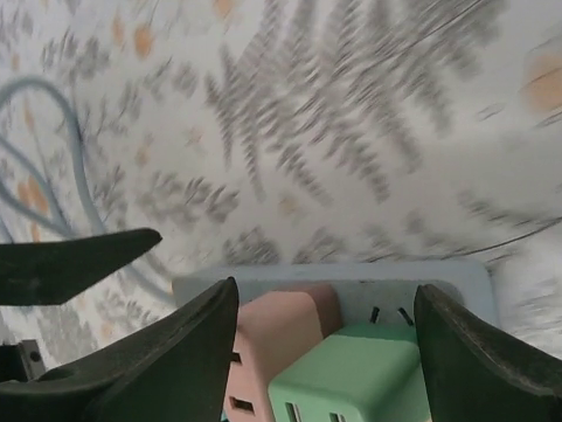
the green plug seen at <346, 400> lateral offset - Right by 6 mm.
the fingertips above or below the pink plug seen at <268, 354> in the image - Above.
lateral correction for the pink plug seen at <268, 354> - Left.
